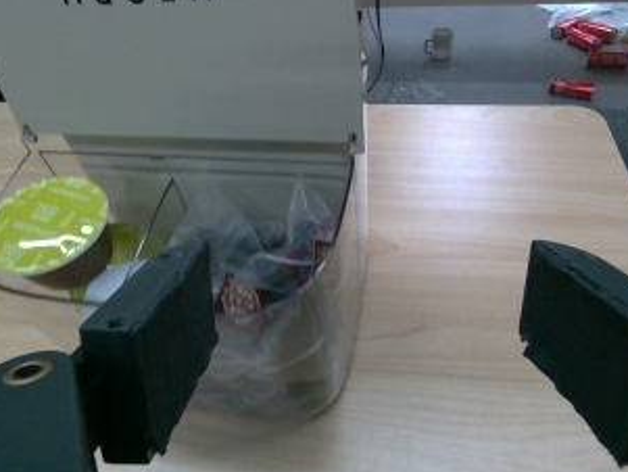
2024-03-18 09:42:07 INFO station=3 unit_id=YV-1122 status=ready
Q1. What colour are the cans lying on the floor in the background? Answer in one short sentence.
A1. The cans are red.

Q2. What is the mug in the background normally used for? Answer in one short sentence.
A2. It is normally used for drinking beverages.

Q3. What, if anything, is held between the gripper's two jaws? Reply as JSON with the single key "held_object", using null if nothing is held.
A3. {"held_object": null}

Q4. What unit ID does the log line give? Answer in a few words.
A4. YV-1122

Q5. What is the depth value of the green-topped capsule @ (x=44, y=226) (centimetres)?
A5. 19.1

